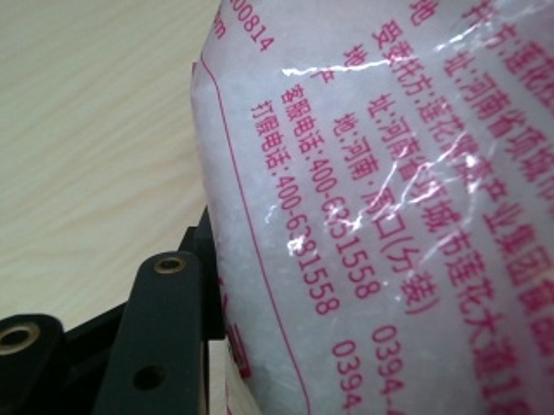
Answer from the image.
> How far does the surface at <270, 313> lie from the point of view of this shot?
3 inches
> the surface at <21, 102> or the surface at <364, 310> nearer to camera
the surface at <364, 310>
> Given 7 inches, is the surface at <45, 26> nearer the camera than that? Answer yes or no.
no
